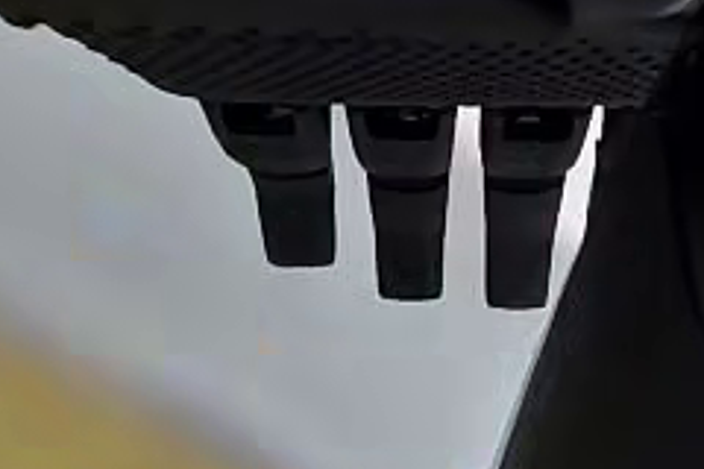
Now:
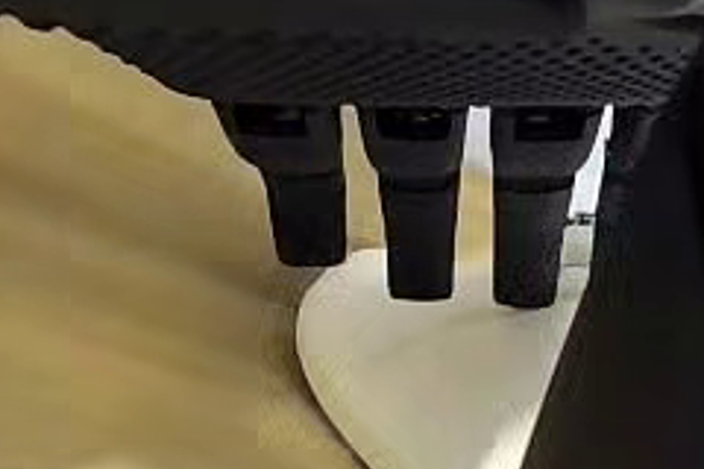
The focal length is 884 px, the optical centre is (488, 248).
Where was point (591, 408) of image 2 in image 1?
on the gripper
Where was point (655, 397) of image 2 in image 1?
on the gripper
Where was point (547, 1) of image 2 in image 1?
on the gripper
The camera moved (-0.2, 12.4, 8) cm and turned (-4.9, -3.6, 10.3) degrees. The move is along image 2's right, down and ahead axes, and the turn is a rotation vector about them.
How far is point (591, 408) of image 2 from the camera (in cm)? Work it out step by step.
Same point in image 1: it moves with the camera, so can't triangulate
Estimated depth ≈ 7.3 cm
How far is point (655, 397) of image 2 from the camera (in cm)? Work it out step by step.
Same point in image 1: it moves with the camera, so can't triangulate
Estimated depth ≈ 6.7 cm
